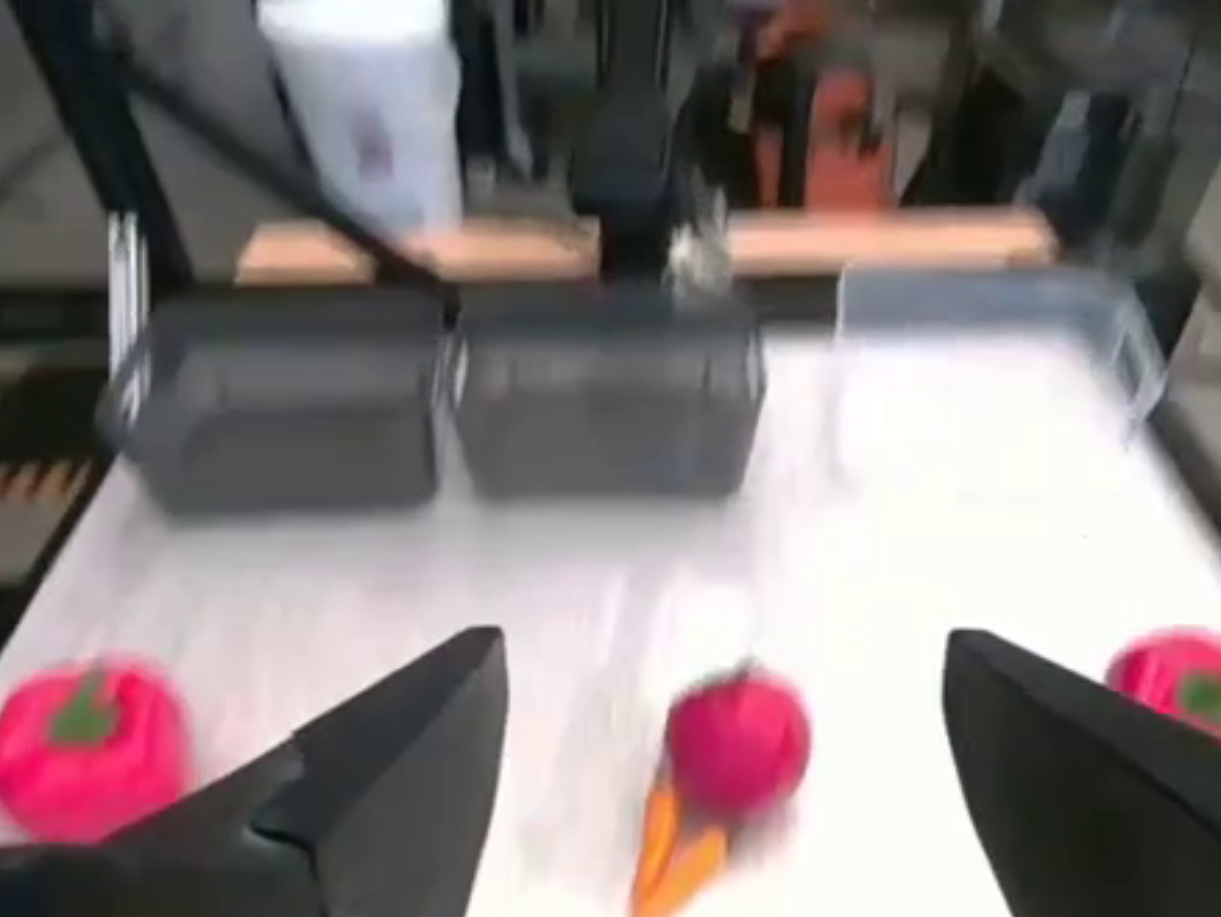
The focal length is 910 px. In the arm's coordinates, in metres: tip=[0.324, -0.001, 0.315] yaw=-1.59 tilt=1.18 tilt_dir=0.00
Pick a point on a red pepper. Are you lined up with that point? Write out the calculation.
Red pepper: at (82, 751)
Going straight down, the gripper lands: below the picture
Offset right in the picture ≈ -0.258 m
Offset up in the picture ≈ 0.136 m
Picture right, in the arm's axes = (cos(yaw), sin(yaw)) = (cos(-1.59), sin(-1.59)) = (-0.019, -1.000)
Picture up, in the arm's axes = (-sin(yaw), cos(yaw)) = (1.000, -0.019)
Move = offset right × picture right + offset up × picture up = -0.258 × (-0.019, -1.000) + 0.136 × (1.000, -0.019) = (0.141, 0.255) m
New position = tip + move = (0.324, -0.001) + (0.141, 0.255) = (0.465, 0.254) m
Length of the move = √(0.141² + 0.255²) = 0.291 m
Lined up (within 0.02 m)? 0.291 ≥ 0.02, so no
